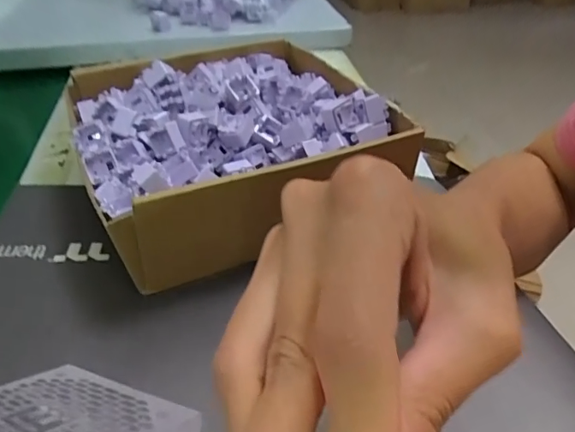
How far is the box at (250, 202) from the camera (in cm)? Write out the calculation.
Opposite edges: (103, 227), (419, 126)
True size ~ 25.6 cm
Size in the image = sqrt((419 - 103)**2 + (227 - 126)**2) = 332 px
Focal length ~ 500 px
Distance from the camera = focal length * true size / size in the image = 500 * 25.6 / 332 = 38.6 cm
